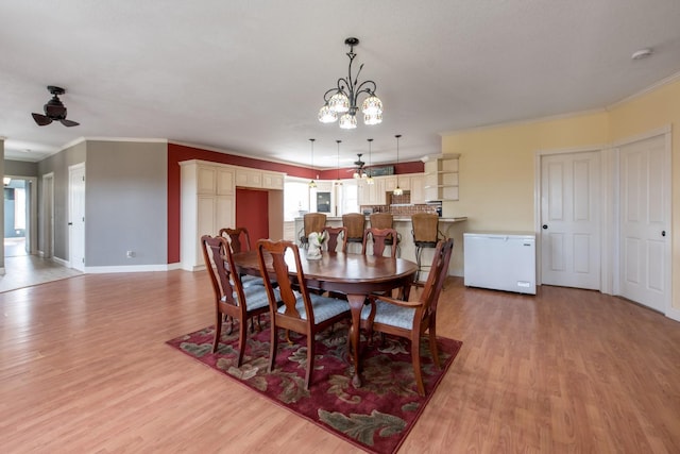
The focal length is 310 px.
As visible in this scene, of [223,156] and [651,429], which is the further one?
[223,156]

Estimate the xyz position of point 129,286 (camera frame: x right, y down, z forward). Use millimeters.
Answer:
(-3134, 884, 4621)

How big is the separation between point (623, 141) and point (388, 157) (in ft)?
15.4

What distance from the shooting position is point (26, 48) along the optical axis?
2.54 metres

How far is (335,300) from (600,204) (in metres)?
3.99

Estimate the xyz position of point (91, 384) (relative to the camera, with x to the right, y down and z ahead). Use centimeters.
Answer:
(-160, 102, 201)

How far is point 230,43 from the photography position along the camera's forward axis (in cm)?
249

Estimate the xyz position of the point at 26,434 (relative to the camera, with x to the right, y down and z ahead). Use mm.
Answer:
(-1574, 1038, 1559)

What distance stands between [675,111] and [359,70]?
127 inches

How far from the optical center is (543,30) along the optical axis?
2.33 m

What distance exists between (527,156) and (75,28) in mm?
5239

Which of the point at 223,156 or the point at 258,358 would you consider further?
the point at 223,156

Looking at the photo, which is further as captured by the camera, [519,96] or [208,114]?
[208,114]

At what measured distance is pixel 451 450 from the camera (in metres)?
1.45

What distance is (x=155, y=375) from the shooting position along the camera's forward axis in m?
2.12

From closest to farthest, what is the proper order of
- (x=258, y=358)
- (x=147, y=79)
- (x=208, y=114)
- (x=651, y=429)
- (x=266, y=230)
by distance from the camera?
(x=651, y=429) → (x=258, y=358) → (x=147, y=79) → (x=208, y=114) → (x=266, y=230)

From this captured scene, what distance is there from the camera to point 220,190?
618 centimetres

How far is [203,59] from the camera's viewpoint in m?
2.74

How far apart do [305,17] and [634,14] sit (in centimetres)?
227

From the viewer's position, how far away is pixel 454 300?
12.6ft

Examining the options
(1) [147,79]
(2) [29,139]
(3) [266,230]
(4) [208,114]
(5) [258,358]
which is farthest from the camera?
(3) [266,230]

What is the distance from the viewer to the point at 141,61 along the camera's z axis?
9.08 feet

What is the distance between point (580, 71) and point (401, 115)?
202cm
